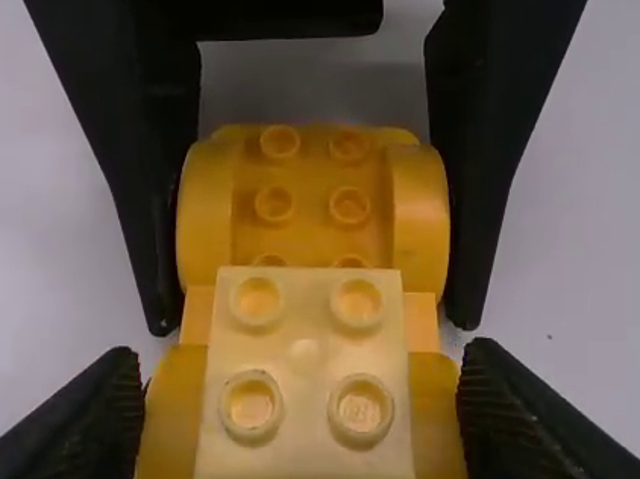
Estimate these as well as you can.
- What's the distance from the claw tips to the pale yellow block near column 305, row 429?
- ~9 mm.
